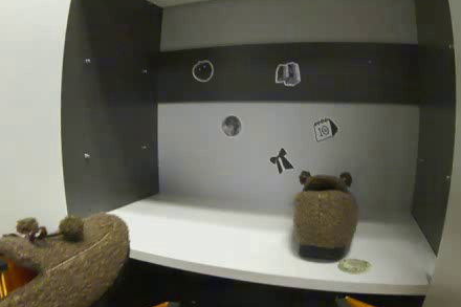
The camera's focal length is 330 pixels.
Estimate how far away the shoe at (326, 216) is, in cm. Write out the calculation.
Physical size ≈ 7.5 cm
Endpoints: (292, 216), (357, 216)
Size in pixels = 357 - 292 = 65 px
Distance from the camera = focal length · physical size / size in pixels = 330 · 7.5 / 65 = 38.1 cm
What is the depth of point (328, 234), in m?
0.352
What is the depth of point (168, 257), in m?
0.375
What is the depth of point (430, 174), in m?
0.443
